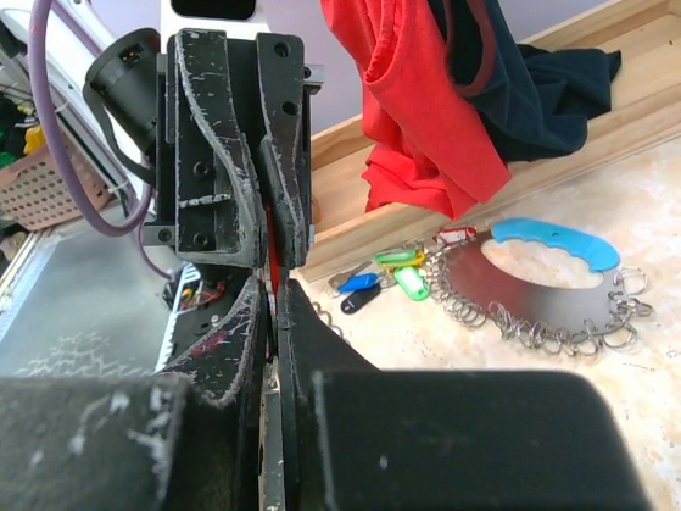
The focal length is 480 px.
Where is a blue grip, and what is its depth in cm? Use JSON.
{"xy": [581, 245], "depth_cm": 43.4}
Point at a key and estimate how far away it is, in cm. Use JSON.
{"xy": [335, 282], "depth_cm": 54.1}
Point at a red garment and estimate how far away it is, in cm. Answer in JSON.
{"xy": [435, 160], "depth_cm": 43.7}
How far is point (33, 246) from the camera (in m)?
0.98
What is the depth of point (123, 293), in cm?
71.2
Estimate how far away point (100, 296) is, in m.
0.73
